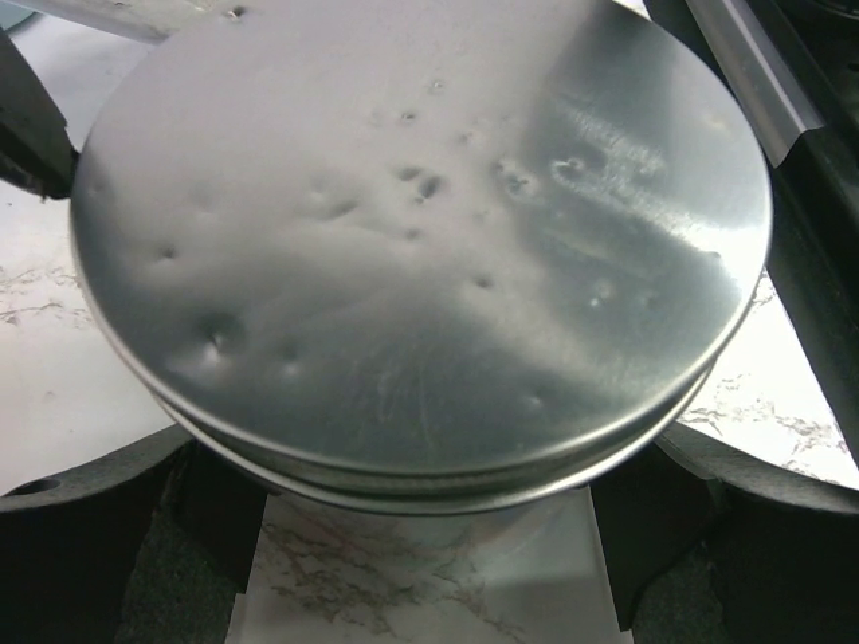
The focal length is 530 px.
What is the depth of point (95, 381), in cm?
15.6
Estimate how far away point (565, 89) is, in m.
0.07
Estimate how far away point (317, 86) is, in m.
0.07
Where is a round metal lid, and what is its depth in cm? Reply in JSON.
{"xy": [434, 238], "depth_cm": 6.1}
